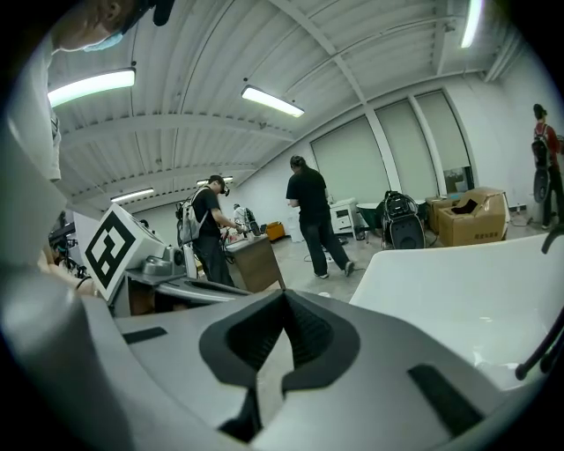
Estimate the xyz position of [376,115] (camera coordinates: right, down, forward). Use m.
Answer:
(2.028, -2.419, 2.055)

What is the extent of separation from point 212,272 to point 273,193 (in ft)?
12.73

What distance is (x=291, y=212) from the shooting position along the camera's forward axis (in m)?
3.81

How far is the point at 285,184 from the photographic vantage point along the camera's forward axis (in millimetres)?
4264

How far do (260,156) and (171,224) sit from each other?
427.2 cm

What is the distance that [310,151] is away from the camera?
3389 millimetres

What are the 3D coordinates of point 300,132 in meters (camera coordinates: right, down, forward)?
(0.427, -2.494, 3.106)

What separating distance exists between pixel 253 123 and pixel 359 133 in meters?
2.41

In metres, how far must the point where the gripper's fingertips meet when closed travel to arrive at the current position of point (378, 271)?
0.73

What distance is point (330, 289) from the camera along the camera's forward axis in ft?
4.78

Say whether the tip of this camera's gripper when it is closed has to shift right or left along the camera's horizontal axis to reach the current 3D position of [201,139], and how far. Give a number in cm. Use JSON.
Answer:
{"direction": "left", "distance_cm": 176.3}

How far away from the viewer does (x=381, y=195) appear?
2641 mm

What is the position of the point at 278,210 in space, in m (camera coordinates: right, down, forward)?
(-0.218, -0.556, 4.822)

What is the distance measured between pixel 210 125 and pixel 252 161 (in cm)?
270.8

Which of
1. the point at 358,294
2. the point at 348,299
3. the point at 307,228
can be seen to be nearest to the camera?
the point at 358,294

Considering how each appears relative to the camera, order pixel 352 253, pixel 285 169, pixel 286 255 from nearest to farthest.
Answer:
1. pixel 352 253
2. pixel 286 255
3. pixel 285 169

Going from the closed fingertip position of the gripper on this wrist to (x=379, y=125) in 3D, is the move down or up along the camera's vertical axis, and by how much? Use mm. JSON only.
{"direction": "up", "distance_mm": 2223}

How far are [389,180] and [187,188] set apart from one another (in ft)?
21.03

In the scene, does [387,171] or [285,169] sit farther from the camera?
[285,169]

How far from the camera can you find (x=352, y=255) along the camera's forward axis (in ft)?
6.91

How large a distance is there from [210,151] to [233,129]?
117.5cm

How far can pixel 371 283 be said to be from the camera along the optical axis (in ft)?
1.77

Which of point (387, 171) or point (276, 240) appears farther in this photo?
point (276, 240)

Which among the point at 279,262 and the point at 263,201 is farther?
the point at 263,201

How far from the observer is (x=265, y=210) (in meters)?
5.26

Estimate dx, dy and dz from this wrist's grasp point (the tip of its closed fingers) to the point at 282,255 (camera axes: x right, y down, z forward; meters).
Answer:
(-0.031, 0.646, 3.072)

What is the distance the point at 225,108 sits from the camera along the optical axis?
172.8 cm
